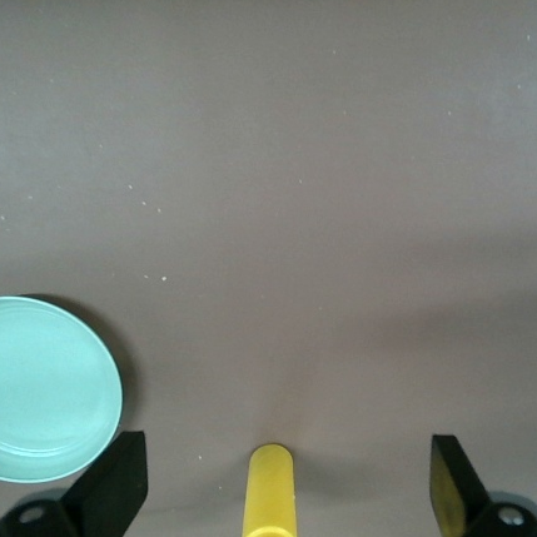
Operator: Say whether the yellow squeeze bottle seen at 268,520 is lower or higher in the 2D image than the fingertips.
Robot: Lower
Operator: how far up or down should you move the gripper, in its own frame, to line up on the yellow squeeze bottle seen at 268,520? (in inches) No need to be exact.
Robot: 7in down
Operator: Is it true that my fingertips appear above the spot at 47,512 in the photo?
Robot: Yes
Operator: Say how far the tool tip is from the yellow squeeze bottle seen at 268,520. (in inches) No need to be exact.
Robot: About 12in
